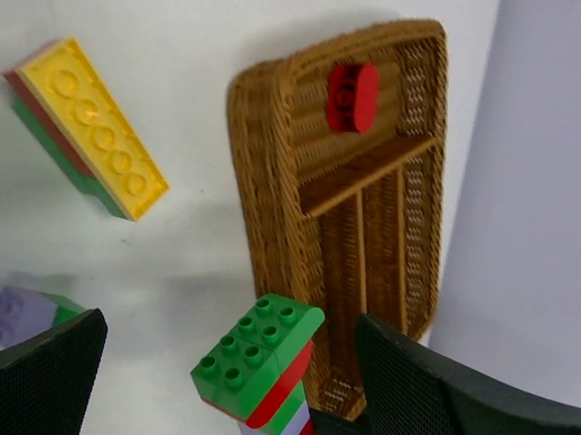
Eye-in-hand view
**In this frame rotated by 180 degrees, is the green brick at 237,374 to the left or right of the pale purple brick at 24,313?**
Left.

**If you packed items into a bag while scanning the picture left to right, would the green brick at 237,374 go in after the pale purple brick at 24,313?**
Yes.

